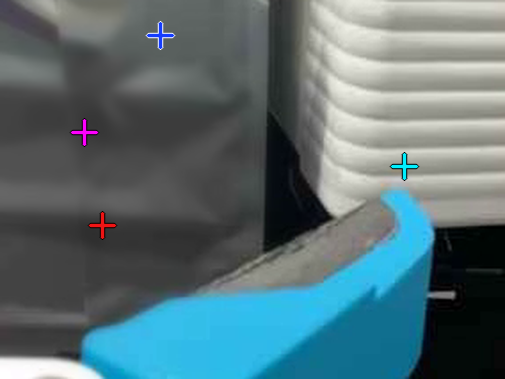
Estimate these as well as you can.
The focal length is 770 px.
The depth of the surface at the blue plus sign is 18.9 cm.
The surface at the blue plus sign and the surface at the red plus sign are 5.8 cm apart.
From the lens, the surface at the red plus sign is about 21.7 cm away.
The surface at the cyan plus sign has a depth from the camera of 19.4 cm.
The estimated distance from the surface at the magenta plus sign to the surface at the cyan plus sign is 8.3 cm.
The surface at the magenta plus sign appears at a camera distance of 20.3 cm.
